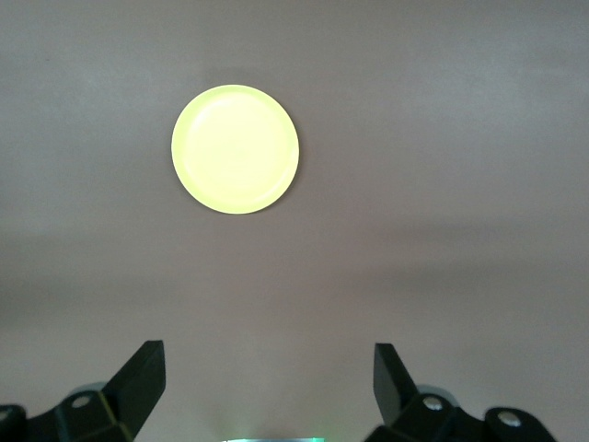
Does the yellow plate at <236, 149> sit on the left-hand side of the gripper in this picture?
yes
